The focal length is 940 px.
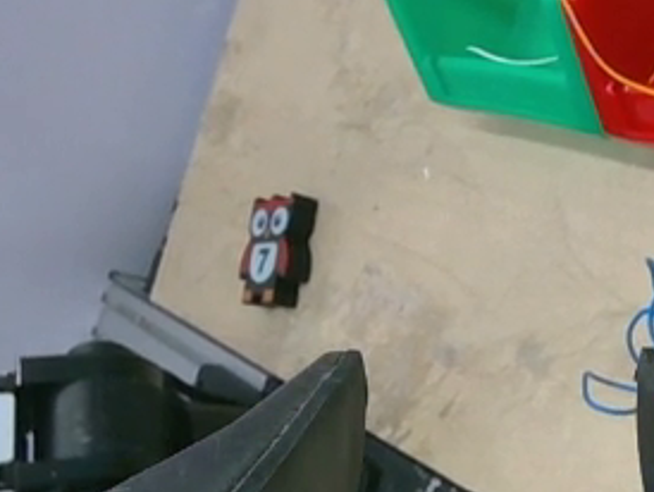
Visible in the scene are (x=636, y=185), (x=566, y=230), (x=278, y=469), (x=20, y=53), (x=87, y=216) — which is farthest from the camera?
(x=87, y=216)

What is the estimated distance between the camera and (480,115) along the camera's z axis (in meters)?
0.486

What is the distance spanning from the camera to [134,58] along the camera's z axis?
0.784 meters

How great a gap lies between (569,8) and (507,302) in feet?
0.508

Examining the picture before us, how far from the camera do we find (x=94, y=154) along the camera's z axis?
2.567 ft

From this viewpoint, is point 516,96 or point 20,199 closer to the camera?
point 516,96

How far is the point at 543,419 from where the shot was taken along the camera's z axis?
0.409m

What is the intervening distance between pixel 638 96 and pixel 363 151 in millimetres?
244

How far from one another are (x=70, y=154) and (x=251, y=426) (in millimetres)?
695

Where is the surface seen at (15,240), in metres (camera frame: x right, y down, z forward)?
(-0.232, -0.004, 0.767)

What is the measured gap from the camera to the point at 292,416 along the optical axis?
0.113 meters

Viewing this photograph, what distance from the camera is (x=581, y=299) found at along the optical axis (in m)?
0.405

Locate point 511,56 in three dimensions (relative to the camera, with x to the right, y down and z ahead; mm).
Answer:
(95, -97, 475)

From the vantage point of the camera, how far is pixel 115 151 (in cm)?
79.1

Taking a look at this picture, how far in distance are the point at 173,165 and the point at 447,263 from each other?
0.387 m

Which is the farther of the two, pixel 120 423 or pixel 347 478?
pixel 120 423

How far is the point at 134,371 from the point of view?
0.494m

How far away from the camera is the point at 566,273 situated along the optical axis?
0.415m

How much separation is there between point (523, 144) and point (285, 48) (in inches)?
10.40

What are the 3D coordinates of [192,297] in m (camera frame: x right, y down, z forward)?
(-0.094, 0.037, 0.703)

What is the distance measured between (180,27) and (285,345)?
0.326 meters

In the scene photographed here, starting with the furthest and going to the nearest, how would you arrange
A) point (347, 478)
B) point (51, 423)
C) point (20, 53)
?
point (20, 53), point (51, 423), point (347, 478)

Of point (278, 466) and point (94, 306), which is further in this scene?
point (94, 306)
